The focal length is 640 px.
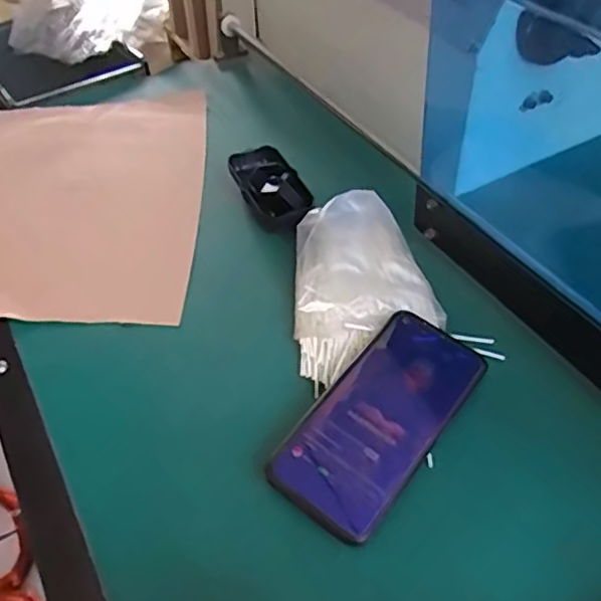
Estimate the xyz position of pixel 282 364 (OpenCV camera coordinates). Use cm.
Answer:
(-1.3, 4.8, 47.6)

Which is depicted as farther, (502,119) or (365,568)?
(502,119)

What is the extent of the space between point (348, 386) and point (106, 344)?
195 millimetres

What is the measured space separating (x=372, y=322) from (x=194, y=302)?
0.490ft

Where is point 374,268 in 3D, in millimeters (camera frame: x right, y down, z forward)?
(59, -25, 506)

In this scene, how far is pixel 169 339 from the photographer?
0.500 meters

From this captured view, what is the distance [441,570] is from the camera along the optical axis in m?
0.375

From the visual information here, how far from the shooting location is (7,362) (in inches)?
19.01

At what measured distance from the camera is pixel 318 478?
392 millimetres

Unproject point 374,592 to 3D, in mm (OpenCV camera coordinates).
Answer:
(44, 172, 376)

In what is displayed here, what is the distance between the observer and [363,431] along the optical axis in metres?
0.415

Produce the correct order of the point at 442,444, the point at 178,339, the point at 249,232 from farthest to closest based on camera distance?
the point at 249,232 > the point at 178,339 > the point at 442,444

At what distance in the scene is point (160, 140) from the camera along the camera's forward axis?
70.3cm

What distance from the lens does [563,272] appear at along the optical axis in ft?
1.691

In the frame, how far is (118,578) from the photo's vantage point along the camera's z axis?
15.78 inches

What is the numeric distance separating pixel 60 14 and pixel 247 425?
222.5 centimetres

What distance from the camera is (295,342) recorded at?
483 mm

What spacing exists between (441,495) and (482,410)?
0.070 m

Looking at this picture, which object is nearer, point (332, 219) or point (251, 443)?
point (251, 443)

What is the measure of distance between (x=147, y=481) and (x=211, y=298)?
157 mm

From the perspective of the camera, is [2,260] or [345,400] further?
[2,260]

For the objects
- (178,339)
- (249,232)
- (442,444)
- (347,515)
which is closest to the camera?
(347,515)

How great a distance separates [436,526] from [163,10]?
2651mm
